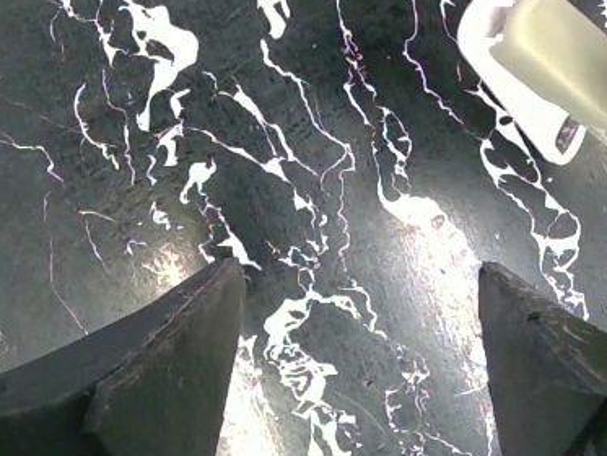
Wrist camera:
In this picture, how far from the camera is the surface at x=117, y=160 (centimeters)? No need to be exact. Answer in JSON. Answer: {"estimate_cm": 29}
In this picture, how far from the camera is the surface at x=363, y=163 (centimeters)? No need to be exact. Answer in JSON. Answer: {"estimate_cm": 30}
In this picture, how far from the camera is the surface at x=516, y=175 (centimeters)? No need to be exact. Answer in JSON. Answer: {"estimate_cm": 31}
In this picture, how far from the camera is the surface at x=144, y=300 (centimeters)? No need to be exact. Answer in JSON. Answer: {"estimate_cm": 30}
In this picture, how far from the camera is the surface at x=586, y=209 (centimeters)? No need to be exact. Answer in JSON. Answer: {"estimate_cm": 31}
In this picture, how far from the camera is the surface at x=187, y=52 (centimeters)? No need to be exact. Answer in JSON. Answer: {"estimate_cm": 29}
